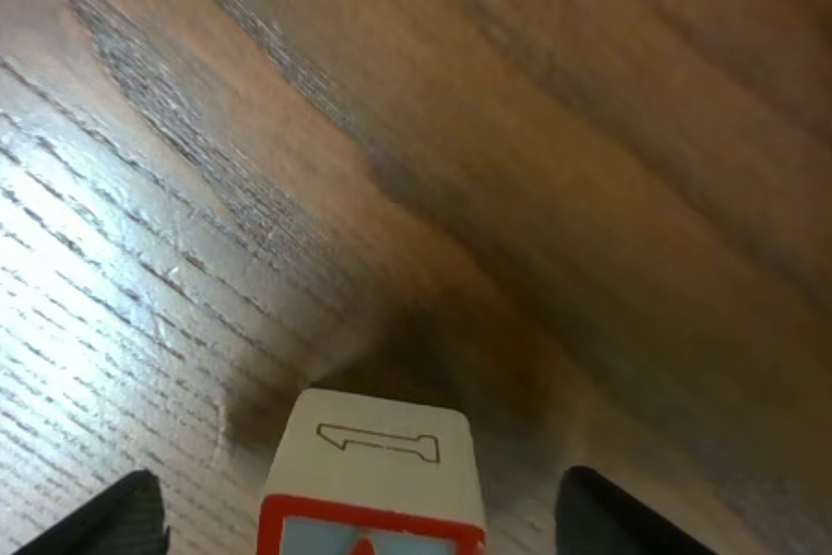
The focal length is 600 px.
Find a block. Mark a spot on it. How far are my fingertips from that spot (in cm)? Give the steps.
Where the fingertips would meet: at (349, 517), depth ≈ 9.5 cm
Block: at (370, 518), depth ≈ 7.7 cm
Forward = object depth − fingertip depth = 7.7 − 9.5 = -1.8 cm
Right of the fingertips ≈ 0.3 cm
Down from the fingertips ≈ -0.6 cm
Straight-line distance = √(forward² + right² + down²) = √((-1.8)² + 0.3² + (-0.6)²) = 1.9 cm
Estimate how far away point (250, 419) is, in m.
0.107
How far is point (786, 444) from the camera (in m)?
0.100
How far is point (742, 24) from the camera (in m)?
0.082
